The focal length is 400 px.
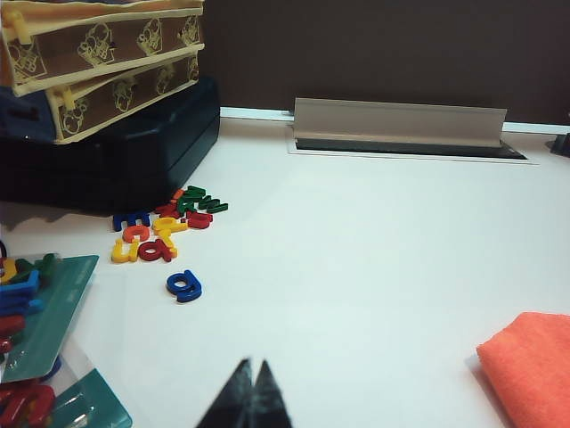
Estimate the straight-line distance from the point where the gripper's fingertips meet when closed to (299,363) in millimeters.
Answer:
193

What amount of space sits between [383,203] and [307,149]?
0.600 feet

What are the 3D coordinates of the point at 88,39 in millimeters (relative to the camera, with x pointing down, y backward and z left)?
(-148, -342, 172)

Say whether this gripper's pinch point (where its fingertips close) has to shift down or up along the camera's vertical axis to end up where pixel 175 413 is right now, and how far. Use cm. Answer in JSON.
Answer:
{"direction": "down", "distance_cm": 7.9}

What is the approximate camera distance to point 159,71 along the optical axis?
1.525ft

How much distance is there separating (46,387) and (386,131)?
0.600 meters

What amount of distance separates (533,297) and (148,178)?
0.377m

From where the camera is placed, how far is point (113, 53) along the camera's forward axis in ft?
1.221

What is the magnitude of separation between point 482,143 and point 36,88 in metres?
0.646

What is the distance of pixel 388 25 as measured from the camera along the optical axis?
2.091 ft

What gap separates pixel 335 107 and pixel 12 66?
1.540 feet

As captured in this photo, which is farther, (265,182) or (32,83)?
(265,182)

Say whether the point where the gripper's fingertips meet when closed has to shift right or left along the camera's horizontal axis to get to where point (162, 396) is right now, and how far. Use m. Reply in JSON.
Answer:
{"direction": "left", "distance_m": 0.070}

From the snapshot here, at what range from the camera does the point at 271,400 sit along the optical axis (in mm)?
81

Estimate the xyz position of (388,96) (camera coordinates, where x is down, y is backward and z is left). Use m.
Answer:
(-0.203, -0.696, -0.165)

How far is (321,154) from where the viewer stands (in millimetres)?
605

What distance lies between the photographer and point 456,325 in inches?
12.53

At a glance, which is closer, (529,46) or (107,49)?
(107,49)

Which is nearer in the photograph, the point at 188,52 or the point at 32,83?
the point at 32,83

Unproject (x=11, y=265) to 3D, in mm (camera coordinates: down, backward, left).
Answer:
(37, -300, 208)

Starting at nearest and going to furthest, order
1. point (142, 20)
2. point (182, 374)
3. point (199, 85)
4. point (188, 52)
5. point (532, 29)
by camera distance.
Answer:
point (182, 374) < point (142, 20) < point (188, 52) < point (199, 85) < point (532, 29)

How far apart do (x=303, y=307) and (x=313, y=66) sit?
1.531 ft

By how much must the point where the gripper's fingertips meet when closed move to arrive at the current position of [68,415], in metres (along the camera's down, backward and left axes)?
(0.072, -0.126, 0.113)

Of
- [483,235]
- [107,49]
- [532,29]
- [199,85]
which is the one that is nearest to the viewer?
[107,49]

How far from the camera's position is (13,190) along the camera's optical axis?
0.420m

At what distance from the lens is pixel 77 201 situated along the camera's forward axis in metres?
0.418

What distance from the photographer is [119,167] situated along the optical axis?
1.285ft
